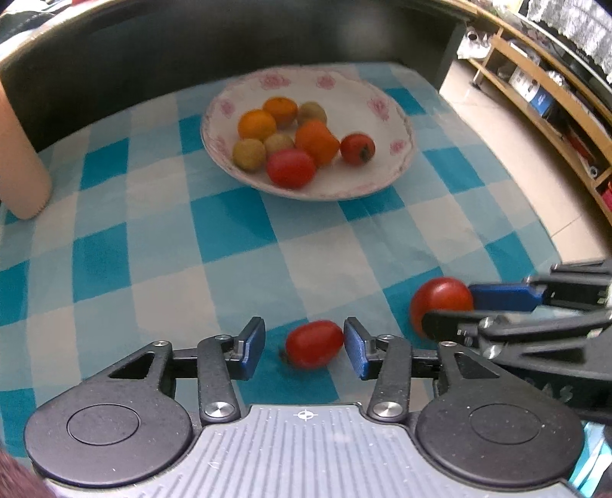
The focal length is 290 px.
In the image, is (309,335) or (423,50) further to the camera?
(423,50)

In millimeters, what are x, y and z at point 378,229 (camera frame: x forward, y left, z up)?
(217, -57, 23)

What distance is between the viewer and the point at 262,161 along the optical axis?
0.207 meters

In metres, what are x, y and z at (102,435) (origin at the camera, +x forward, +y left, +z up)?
(0.043, 0.046, -0.040)

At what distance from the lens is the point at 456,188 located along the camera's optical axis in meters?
0.245

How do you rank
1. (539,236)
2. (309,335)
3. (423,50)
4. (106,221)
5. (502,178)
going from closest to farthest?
1. (309,335)
2. (106,221)
3. (539,236)
4. (502,178)
5. (423,50)

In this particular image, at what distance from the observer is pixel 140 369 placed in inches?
3.19

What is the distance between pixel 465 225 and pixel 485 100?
1.208 m

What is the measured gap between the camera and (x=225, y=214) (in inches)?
8.25

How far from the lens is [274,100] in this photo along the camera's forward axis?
8.98 inches

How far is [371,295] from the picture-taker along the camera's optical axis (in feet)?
0.633

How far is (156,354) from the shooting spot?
8.8cm

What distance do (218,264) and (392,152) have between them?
0.171 m

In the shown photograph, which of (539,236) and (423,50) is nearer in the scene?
(539,236)

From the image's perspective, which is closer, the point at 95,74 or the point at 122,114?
the point at 95,74

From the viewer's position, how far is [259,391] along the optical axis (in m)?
0.159

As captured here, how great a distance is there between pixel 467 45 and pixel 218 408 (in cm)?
155.0

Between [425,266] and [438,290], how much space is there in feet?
0.167

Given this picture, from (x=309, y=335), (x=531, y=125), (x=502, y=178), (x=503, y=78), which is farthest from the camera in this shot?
(x=531, y=125)

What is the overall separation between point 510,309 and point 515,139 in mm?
1136

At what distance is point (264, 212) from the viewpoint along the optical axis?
214 millimetres

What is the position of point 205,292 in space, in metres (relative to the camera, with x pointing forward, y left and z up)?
(0.182, 0.067, -0.022)

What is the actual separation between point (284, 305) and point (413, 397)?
0.350 ft
